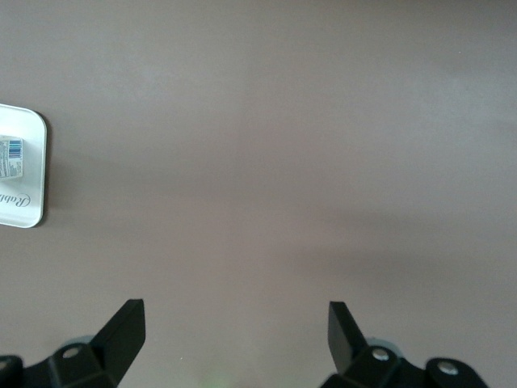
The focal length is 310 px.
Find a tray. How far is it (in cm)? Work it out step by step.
Position in the image: (31, 213)
Opposite edges: (23, 108), (23, 227)
Size in the image = 227 − 108 = 119 px
Physical size ≈ 21.8 cm
Distance = focal length × physical size ÷ size in the image = 310 × 21.8 ÷ 119 = 56.8 cm
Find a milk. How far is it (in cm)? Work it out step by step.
Position in the image: (10, 158)
Opposite edges: (11, 137), (11, 178)
Size in the image = 178 − 137 = 41 px
Physical size ≈ 7.2 cm
Distance = focal length × physical size ÷ size in the image = 310 × 7.2 ÷ 41 = 54.4 cm
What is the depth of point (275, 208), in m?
0.580
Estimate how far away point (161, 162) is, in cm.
56.5
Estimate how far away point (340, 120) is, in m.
0.547
